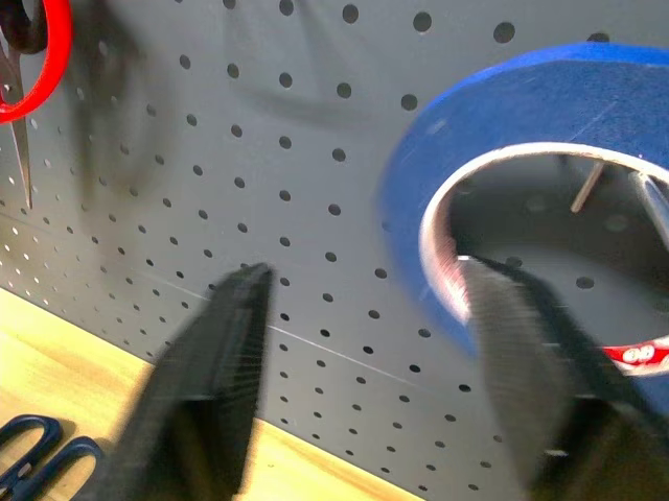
does the blue tape @ (501, 157) exceed 20cm in distance from the camera
(Y/N) -> N
does the surface at (27, 331) exceed 14cm in distance from the camera
(Y/N) -> Y
does the surface at (607, 327) exceed 37cm in distance from the camera
(Y/N) -> N
does the surface at (553, 427) exceed 11cm in distance from the camera
(Y/N) -> N
does the surface at (394, 212) exceed 22cm in distance from the camera
(Y/N) -> N
